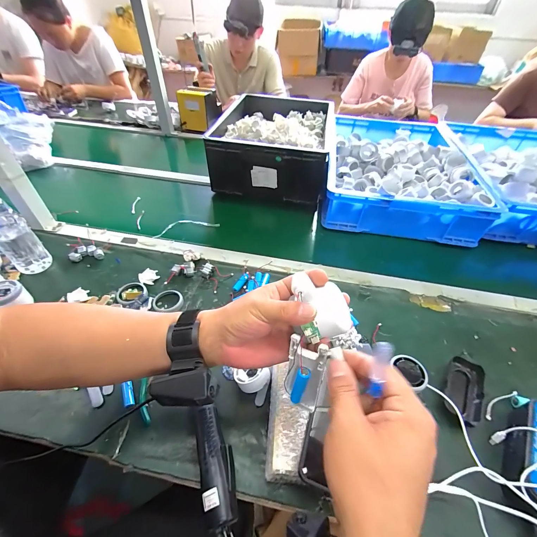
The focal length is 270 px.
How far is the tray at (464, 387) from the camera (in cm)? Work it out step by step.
Edge pixels: (475, 363), (466, 426)
Real span ≈ 10.4 cm
Span in the image = sqrt((475 - 466)^2 + (426 - 363)^2) = 64 px
Distance from the camera = focal length * real span / span in the image = 270 * 10.4 / 64 = 43.9 cm
